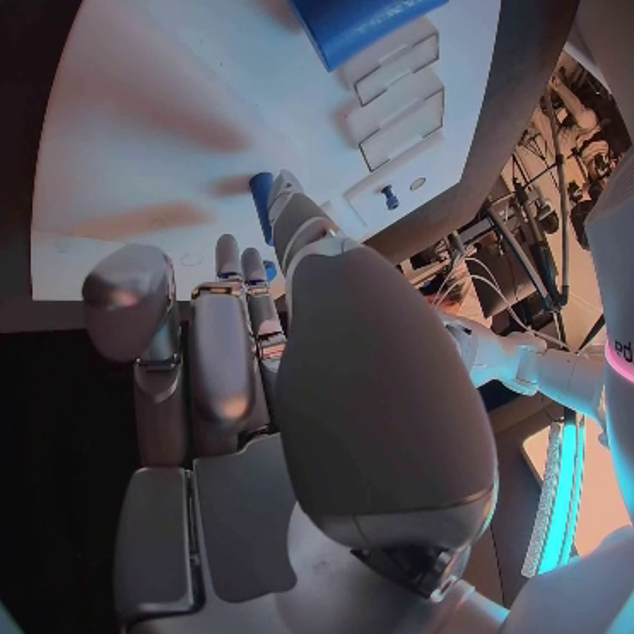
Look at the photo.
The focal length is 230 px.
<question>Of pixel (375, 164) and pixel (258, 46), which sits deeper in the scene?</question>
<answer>pixel (375, 164)</answer>
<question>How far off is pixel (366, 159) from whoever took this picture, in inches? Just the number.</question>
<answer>5.9</answer>
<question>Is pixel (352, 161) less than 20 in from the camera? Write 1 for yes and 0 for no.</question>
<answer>1</answer>
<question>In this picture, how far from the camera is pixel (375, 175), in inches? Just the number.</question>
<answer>8.0</answer>
